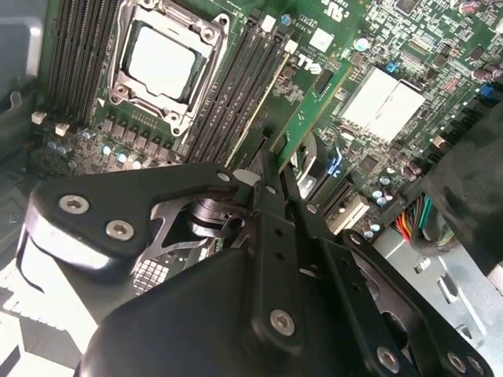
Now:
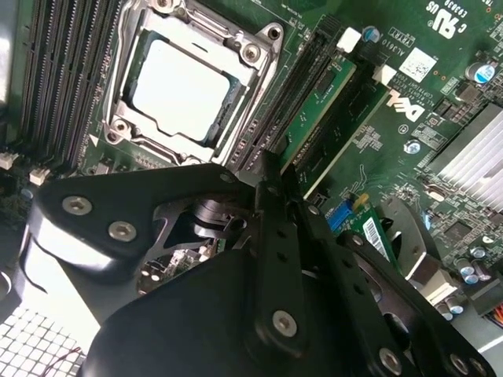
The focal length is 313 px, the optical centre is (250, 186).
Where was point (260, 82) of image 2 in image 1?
[216, 55]
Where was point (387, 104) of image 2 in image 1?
[305, 68]
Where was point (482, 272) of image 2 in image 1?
[387, 194]
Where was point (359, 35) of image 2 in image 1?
[274, 20]
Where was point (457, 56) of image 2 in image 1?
[346, 34]
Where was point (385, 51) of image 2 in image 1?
[298, 31]
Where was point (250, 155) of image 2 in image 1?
[213, 109]
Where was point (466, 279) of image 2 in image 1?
[378, 201]
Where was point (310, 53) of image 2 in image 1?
[247, 34]
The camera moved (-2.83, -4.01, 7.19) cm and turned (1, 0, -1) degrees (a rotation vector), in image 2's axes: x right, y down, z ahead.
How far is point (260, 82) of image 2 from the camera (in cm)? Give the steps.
In image 1: (216, 55)
Lens distortion: small
With the camera's turn undone = (216, 55) rotated by (-1, 0, 1) degrees = (218, 61)
Disparity in x = 218 − 260 = -42 px
Pixels from centre = 218 − 250 = -32 px
Depth = (focal length × move right − pixels from centre × move ahead) / disparity = (313 × (-2.83) − (-32) × 7.19) / (-42) = (-885.79 − (-230.08)) / (-42) = -655.71 / (-42) = 15.6 cm
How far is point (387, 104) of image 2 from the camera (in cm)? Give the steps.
In image 1: (305, 68)
Lens distortion: small
With the camera's turn undone = (305, 68) rotated by (-1, 0, 1) degrees = (307, 75)
Disparity in x = 307 − 387 = -80 px
Pixels from centre = 307 − 250 = 57 px
Depth = (focal length × move right − pixels from centre × move ahead) / disparity = (313 × (-2.83) − 57 × 7.19) / (-80) = (-885.79 − 409.83) / (-80) = -1295.62 / (-80) = 16.2 cm
